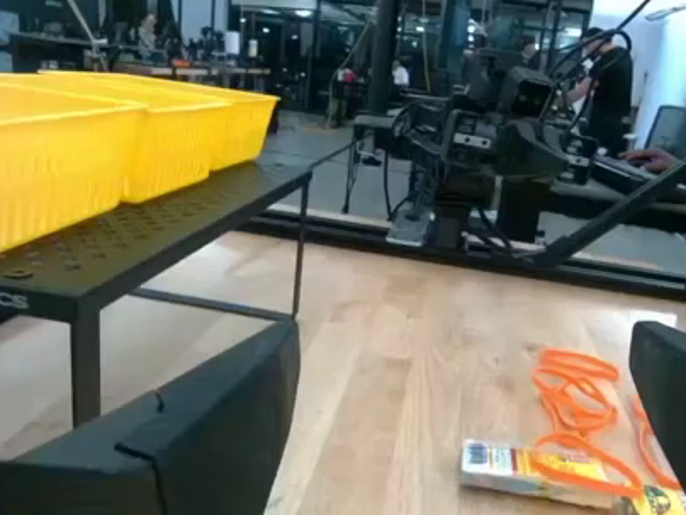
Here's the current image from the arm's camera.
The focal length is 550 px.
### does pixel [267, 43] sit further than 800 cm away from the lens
no

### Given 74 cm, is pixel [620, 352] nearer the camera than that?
yes

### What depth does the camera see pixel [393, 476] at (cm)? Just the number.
35.7

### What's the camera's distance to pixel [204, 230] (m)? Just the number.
0.313

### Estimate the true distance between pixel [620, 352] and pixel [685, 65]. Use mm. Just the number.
4169

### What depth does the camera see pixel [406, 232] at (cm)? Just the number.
81.0

